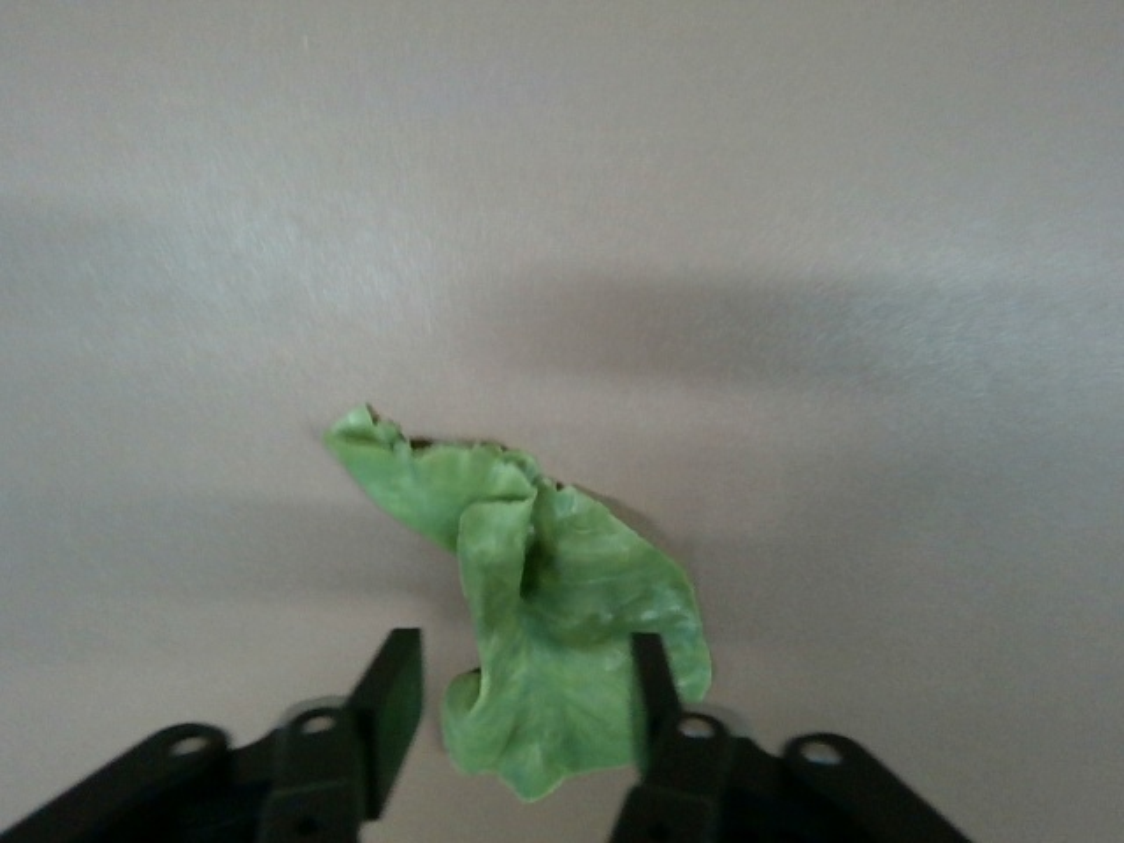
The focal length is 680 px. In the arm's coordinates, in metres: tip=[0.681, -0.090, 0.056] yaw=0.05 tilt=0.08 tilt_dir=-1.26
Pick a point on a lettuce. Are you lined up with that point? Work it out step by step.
Lettuce: pixel (559, 580)
Spot straight below the gripper: (530, 606)
Offset right in the image ≈ 0.009 m
Offset up in the image ≈ 0.009 m
Image right, in the arm's axes = (cos(yaw), sin(yaw)) = (cos(0.05), sin(0.05)) = (0.999, 0.050)
Image up, in the arm's axes = (-sin(yaw), cos(yaw)) = (-0.050, 0.999)
Move = offset right × image right + offset up × image up = 0.009 × (0.999, 0.050) + 0.009 × (-0.050, 0.999) = (0.009, 0.009) m
Goal = tip + move = (0.681, -0.090) + (0.009, 0.009) = (0.690, -0.081) m
Length of the move = √(0.009² + 0.009²) = 0.013 m
Lined up (within 0.02 m)? 0.013 < 0.02, so yes
